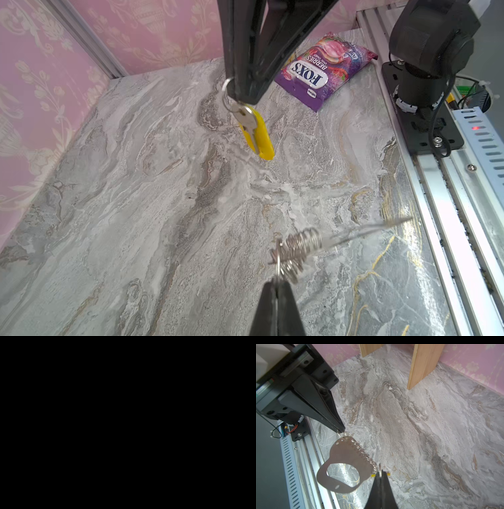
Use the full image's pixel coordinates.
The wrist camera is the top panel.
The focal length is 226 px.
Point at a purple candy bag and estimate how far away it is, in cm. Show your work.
Location: (323, 68)
Opposite edges: (292, 96), (351, 43)
Size in the image = √((351 − 292)² + (96 − 43)²) = 79 px
Actual size ≈ 15.3 cm
Distance from the camera = focal length × actual size ÷ size in the image = 226 × 15.3 ÷ 79 = 43.8 cm
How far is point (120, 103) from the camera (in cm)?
58.4
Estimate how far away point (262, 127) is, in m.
0.13
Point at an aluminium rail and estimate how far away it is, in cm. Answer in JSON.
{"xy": [446, 210], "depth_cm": 28.4}
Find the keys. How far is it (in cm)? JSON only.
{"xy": [249, 123], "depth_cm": 13.0}
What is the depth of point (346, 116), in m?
0.40
